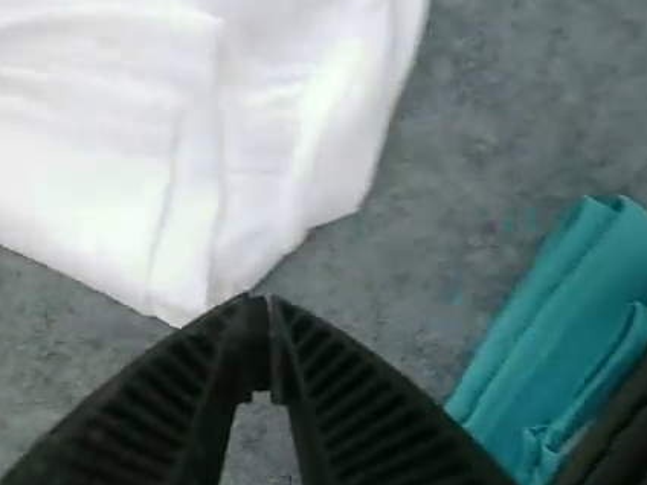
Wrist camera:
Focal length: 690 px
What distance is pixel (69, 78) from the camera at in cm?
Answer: Pixel (69, 78) sits about 20.4 centimetres away.
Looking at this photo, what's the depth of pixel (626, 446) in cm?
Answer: It's 23.5 centimetres away.
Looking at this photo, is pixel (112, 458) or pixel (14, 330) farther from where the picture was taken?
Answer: Pixel (14, 330), it's more distant.
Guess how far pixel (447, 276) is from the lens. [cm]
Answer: About 23.8 centimetres from the camera.
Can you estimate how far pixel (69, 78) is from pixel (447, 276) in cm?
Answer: Somewhere around 13.7 centimetres.
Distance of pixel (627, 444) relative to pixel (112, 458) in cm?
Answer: Best guess: 19.7 centimetres.
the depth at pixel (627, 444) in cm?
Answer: 23.5 centimetres from the camera.
